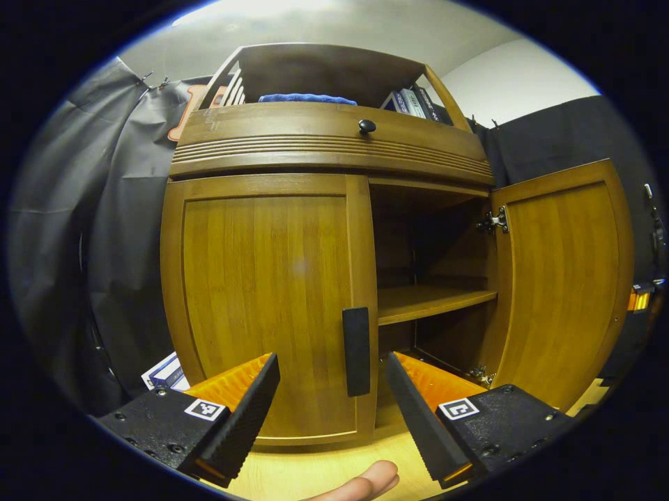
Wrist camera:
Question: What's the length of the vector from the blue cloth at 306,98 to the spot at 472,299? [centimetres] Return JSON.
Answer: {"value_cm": 48.6}

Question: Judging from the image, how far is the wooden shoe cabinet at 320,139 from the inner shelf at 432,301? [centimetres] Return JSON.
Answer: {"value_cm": 33.9}

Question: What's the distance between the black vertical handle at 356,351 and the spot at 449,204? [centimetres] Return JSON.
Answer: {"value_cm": 38.8}

